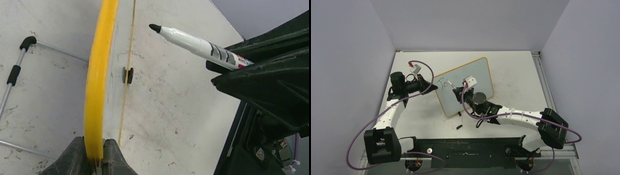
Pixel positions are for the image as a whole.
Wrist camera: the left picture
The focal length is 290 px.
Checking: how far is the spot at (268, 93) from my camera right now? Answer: 21.7 cm.
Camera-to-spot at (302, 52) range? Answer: 20.4 cm.
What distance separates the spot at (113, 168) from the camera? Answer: 9.7 cm.
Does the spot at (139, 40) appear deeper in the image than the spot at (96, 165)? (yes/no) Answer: Yes.
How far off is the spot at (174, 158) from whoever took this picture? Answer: 46.5 cm.
